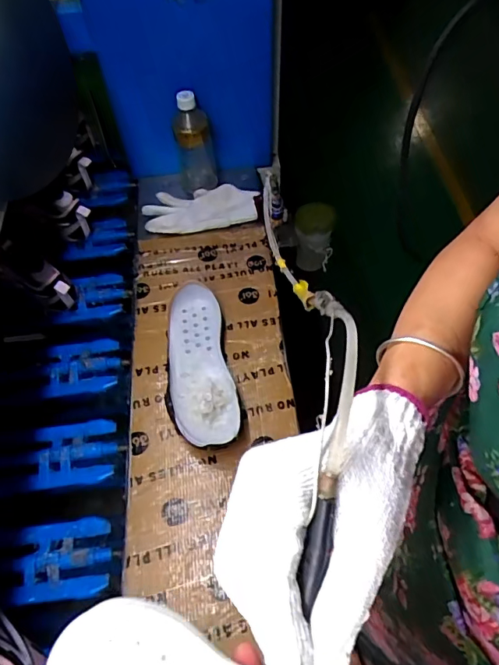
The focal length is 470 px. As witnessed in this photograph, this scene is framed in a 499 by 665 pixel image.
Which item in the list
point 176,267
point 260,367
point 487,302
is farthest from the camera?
point 176,267

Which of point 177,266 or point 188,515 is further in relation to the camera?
point 177,266

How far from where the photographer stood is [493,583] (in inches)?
11.75

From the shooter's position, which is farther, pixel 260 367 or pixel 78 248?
pixel 78 248

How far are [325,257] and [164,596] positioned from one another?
2.170ft

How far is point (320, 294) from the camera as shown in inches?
18.06

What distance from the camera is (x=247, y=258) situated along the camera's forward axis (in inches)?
31.30

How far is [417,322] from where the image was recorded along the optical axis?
1.096ft

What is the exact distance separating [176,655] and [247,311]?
1.737ft

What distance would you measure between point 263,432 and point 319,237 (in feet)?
1.376

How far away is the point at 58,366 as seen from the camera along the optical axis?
0.710 m

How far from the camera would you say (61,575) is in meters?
0.579

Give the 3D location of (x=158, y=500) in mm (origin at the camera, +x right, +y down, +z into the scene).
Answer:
(-114, 211, 592)

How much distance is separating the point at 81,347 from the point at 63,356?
3.0cm

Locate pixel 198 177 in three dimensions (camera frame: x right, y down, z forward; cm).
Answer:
(-9.4, -28.5, 86.4)

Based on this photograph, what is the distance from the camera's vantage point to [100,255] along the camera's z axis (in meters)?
0.853

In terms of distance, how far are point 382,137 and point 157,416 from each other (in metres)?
0.974

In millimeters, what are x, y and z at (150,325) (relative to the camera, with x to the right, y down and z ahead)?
(-154, -11, 728)

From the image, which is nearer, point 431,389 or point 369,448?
point 369,448

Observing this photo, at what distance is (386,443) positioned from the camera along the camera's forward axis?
0.248 m

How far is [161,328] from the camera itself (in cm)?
72.5

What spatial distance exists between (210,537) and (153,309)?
35.1 cm

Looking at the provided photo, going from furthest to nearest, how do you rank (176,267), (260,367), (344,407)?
(176,267)
(260,367)
(344,407)
